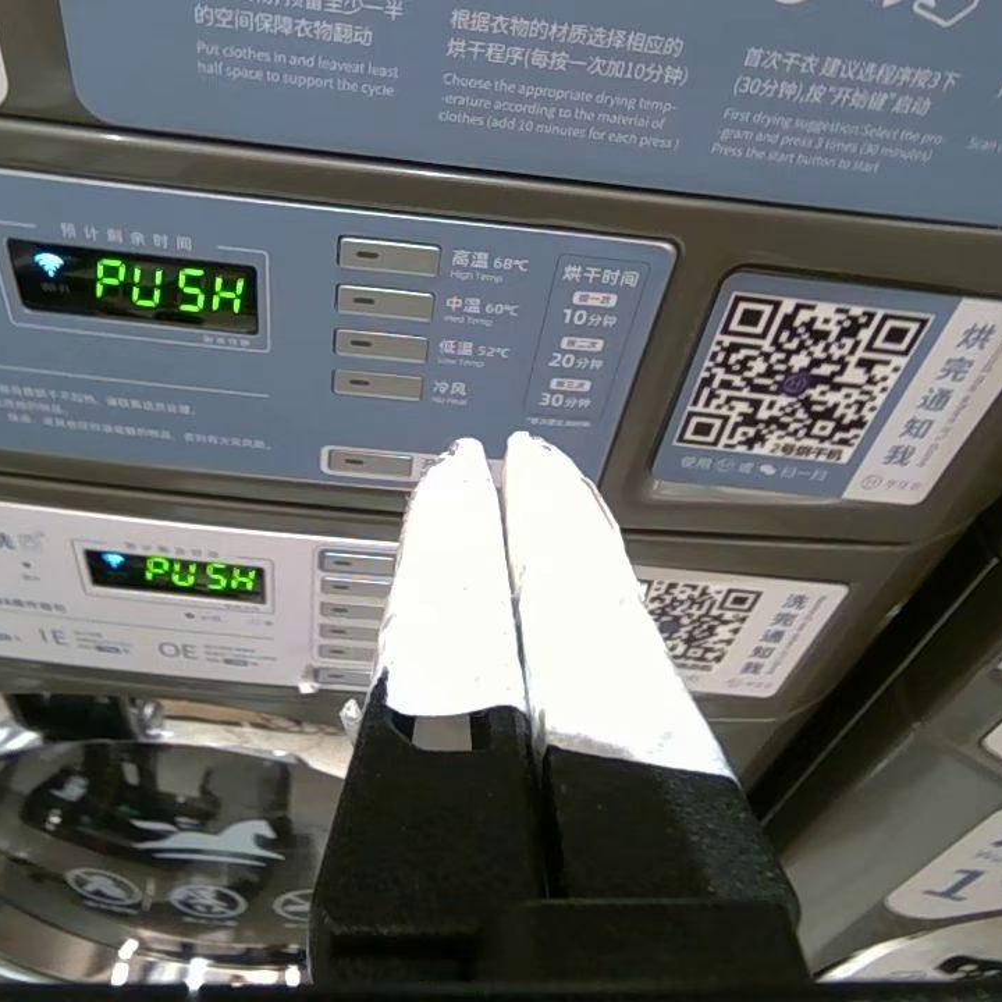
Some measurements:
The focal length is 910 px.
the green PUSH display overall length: 7.1 cm
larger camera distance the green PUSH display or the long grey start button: the long grey start button
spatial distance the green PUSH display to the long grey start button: 8.8 cm
